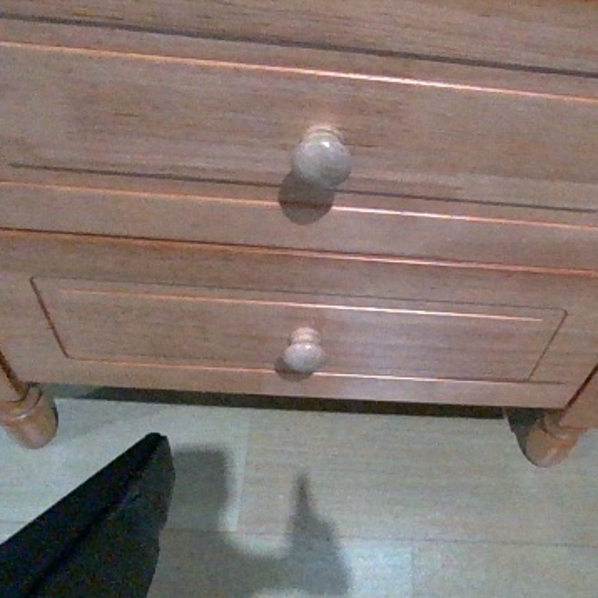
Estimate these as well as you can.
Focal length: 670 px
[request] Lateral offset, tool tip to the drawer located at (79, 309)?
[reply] Left: 7 in.
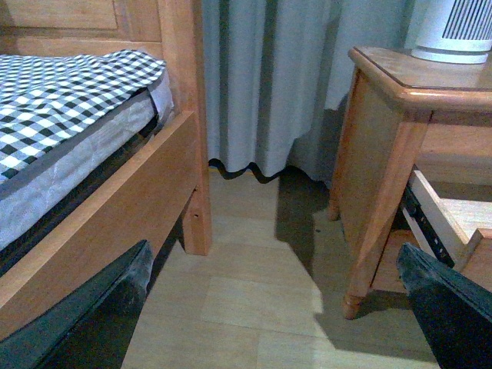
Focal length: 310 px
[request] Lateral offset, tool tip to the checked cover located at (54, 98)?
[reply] Left: 8 in.
